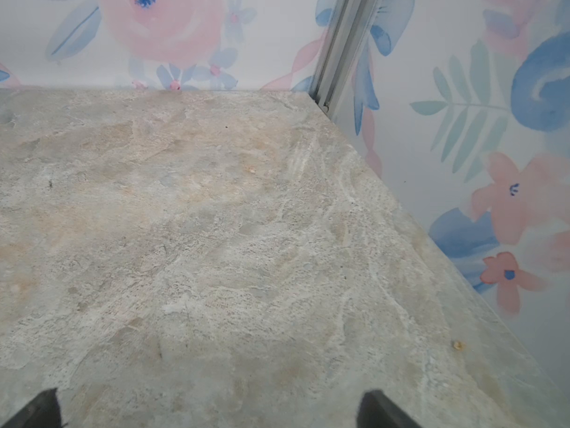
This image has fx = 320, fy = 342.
Q1. depth of pixel (x=270, y=295)
a. 8.5 in
b. 2.0 in
c. 17.3 in
d. 4.1 in
A1. a

Q2. Now find how far pixel (x=270, y=295) is from pixel (x=321, y=29).
a. 8.8 in
b. 14.7 in
A2. b

Q3. Along the viewing direction, how far away is pixel (x=359, y=237)?
a. 11.0 in
b. 26.0 in
c. 16.9 in
d. 40.0 in
A3. a

